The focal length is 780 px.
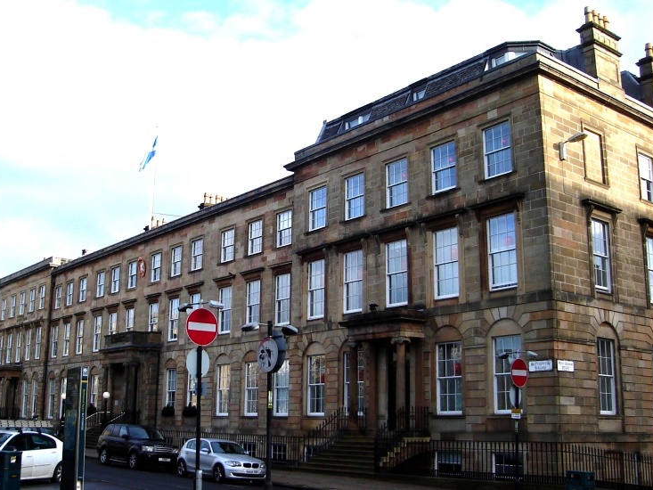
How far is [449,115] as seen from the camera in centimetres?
2816

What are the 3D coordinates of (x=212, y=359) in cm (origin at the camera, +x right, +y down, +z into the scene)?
(-588, 590, 4007)

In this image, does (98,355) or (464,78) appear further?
(98,355)

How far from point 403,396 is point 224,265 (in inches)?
629

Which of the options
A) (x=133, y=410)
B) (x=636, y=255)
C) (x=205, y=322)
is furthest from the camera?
(x=133, y=410)

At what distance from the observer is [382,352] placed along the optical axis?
94.8 ft

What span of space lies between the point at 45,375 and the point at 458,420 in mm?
40623

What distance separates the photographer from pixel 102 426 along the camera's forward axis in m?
44.9

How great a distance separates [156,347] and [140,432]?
45.3 ft

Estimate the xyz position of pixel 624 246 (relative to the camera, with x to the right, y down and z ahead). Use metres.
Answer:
(10.30, 0.05, 26.88)

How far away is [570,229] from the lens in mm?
24886

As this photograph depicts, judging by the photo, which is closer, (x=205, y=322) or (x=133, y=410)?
(x=205, y=322)

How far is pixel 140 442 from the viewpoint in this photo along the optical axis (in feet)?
96.8

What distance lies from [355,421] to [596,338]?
9346 millimetres

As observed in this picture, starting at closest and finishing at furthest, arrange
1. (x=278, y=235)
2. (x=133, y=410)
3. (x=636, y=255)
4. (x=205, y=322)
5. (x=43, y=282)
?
1. (x=205, y=322)
2. (x=636, y=255)
3. (x=278, y=235)
4. (x=133, y=410)
5. (x=43, y=282)

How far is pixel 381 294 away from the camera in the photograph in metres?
29.5

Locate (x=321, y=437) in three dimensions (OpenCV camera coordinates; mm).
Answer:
(-207, 7467, 30109)

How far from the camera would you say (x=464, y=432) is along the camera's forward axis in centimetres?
2558

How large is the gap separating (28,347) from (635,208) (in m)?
49.5

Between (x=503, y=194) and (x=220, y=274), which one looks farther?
(x=220, y=274)

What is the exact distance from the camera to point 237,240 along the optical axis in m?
39.8

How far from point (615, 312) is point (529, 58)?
8.86m

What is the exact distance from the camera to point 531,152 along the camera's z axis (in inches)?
988
